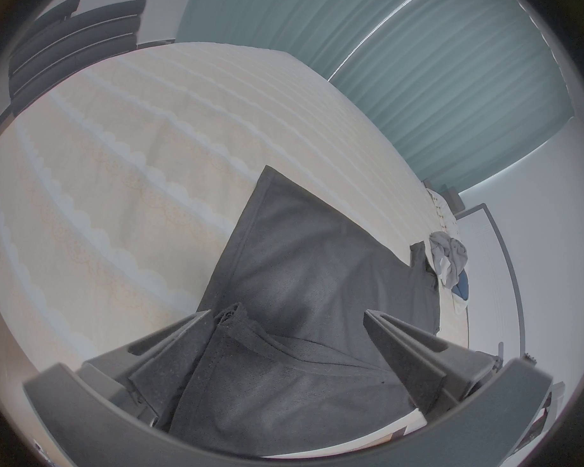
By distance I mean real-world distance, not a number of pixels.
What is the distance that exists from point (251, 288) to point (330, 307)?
3.77 inches

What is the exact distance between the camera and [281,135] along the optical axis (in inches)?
10.13

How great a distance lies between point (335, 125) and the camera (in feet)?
1.43

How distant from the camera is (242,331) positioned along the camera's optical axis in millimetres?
119

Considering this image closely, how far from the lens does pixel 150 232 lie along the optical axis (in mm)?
109

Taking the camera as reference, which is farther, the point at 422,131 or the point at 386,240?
the point at 422,131

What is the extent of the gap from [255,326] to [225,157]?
0.608ft

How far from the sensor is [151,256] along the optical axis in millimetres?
105

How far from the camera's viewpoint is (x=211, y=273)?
0.420ft

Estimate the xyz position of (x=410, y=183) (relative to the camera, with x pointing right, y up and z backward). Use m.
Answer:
(0.633, 0.265, -0.753)

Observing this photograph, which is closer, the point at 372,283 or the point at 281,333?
the point at 281,333

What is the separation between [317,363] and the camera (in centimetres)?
14.0

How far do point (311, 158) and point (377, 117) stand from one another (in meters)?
1.37

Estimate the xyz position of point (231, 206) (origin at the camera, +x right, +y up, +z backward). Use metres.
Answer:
(-0.062, 0.027, -0.161)

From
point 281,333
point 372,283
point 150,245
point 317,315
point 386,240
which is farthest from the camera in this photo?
point 386,240

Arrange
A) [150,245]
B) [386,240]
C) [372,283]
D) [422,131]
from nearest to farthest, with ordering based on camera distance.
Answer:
[150,245], [372,283], [386,240], [422,131]

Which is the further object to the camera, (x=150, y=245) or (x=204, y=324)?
(x=150, y=245)

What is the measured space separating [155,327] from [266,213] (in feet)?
0.48

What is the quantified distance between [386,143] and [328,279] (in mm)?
1057

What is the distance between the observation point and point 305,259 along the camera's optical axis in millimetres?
180

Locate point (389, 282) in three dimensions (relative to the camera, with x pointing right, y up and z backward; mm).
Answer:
(175, -86, -263)

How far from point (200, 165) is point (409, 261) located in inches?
18.31

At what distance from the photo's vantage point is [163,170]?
13.1 centimetres
